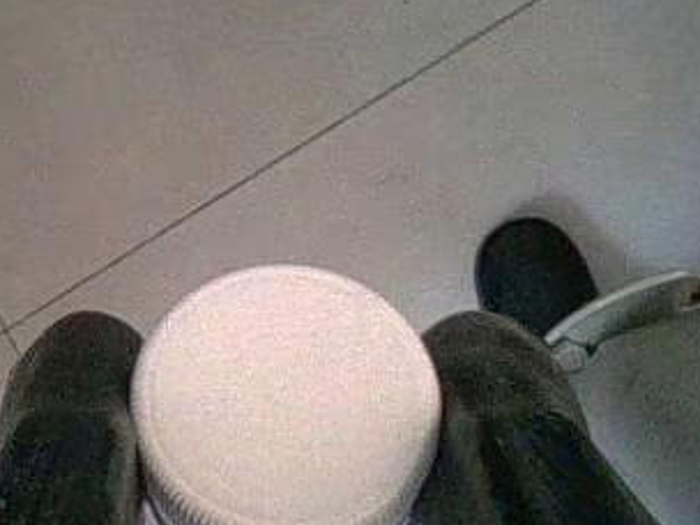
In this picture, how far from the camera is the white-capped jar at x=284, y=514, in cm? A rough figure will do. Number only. 8
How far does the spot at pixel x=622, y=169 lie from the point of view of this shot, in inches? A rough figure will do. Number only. 25
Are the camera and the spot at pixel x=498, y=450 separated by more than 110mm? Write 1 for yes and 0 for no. 0
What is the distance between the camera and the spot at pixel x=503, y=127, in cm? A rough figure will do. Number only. 64
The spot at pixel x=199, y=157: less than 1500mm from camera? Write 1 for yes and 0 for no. 1
